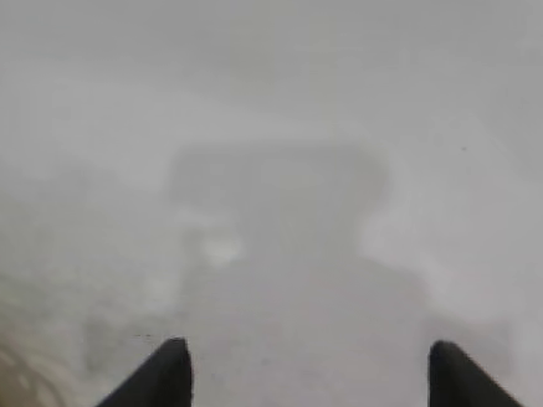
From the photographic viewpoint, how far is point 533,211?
0.259 m

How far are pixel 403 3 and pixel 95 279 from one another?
0.171 meters

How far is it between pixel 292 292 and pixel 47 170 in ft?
0.364

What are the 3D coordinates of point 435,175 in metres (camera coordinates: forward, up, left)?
(0.262, 0.012, -0.068)

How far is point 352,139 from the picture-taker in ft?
0.867

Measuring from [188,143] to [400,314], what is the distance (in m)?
0.112

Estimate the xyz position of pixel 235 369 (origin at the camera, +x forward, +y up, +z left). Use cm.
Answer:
(25.8, -6.7, 1.5)

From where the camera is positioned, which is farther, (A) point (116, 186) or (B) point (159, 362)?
(A) point (116, 186)

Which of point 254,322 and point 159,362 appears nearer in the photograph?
point 159,362

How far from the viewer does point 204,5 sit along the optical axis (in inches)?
10.63

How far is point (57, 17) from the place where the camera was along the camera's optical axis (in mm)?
271

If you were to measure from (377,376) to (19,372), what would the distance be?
0.143 meters

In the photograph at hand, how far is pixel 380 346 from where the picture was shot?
0.842 feet

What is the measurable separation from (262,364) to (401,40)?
146mm

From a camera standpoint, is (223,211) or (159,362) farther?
(223,211)

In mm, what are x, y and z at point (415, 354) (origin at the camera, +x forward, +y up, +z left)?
(256, -62, -59)

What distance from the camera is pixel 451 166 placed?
262mm

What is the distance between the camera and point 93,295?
0.262 metres

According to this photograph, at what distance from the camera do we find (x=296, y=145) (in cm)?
26.5

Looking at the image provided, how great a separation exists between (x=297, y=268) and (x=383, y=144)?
0.206ft

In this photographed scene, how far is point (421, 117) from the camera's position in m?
0.264
